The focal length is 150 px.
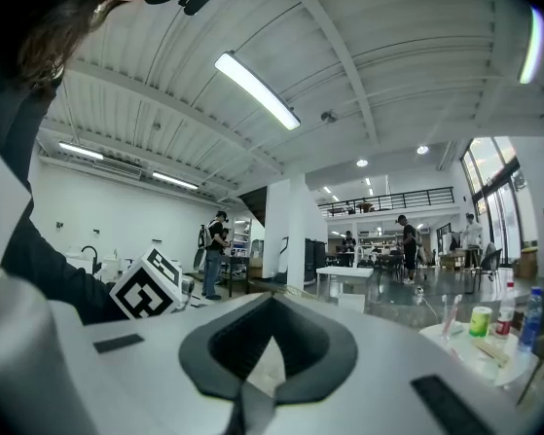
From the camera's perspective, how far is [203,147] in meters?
2.560

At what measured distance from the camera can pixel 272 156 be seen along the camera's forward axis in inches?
111.04

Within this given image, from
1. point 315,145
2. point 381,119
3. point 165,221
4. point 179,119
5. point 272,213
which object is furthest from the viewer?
point 165,221

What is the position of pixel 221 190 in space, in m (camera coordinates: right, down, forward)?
(-1.564, -0.849, 4.411)

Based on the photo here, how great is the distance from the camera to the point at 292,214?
2.707m

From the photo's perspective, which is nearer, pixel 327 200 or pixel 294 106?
pixel 294 106

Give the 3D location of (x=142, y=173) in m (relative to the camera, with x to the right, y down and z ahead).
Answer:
(-3.684, -1.281, 3.354)

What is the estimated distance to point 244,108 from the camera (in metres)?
1.751

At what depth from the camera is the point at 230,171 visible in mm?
3462

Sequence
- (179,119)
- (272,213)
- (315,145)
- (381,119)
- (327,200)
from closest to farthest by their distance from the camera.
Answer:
(381,119), (179,119), (315,145), (272,213), (327,200)

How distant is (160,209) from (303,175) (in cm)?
432.6

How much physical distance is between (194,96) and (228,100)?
0.459m

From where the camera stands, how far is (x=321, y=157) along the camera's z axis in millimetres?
2547

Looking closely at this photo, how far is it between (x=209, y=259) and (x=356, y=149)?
3.359 metres

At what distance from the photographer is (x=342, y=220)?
4.890 meters

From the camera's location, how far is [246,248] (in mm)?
4780

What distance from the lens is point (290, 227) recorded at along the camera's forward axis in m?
2.658

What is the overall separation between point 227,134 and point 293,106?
1065 millimetres

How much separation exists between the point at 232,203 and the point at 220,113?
11.268 feet

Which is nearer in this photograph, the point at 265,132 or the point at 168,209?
the point at 265,132

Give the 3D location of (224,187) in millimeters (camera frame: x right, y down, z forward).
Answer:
(-1291, -822, 3868)

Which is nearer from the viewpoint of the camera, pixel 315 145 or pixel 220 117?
pixel 220 117

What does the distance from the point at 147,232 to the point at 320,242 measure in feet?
16.386
